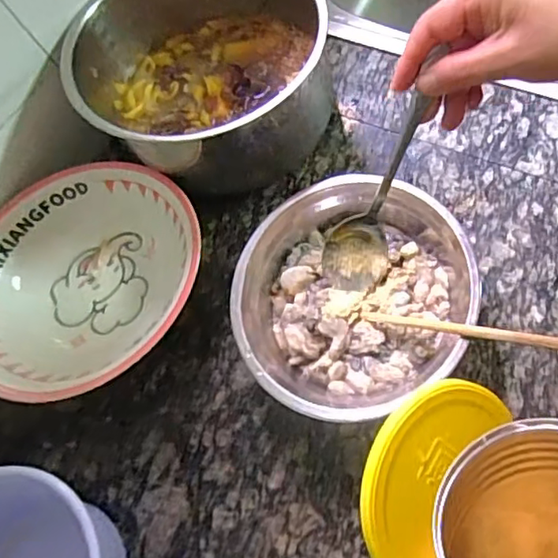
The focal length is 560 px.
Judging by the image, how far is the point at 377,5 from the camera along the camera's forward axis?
2.649 feet

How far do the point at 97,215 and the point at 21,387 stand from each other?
0.157 meters

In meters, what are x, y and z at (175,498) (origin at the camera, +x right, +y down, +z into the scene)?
(-0.070, 0.158, 0.503)

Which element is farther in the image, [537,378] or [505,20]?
[537,378]

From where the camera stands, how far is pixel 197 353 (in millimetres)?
532

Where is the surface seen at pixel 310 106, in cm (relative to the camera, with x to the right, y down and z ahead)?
(3.2, -18.1, 57.0)

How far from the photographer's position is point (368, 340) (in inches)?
18.76

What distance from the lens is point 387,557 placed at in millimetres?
308

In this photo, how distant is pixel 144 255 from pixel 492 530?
37.9 centimetres

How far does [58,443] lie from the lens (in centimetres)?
53.7

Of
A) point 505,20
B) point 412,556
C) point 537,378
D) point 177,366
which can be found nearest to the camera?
point 505,20

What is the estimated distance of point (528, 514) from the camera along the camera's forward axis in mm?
312

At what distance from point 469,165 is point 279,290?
0.728 feet

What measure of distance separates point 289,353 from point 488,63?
296 mm

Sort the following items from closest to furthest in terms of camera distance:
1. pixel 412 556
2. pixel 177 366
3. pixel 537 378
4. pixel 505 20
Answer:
pixel 505 20 < pixel 412 556 < pixel 537 378 < pixel 177 366

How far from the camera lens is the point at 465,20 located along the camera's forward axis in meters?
0.277

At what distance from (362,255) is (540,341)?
136 millimetres

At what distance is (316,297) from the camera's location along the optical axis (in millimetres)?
493

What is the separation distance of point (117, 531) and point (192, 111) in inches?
13.96

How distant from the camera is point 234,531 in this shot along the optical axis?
19.10 inches

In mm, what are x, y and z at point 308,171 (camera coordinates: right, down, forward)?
(31, -112, 570)

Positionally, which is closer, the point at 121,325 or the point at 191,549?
the point at 191,549

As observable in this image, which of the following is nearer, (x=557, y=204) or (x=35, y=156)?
(x=557, y=204)
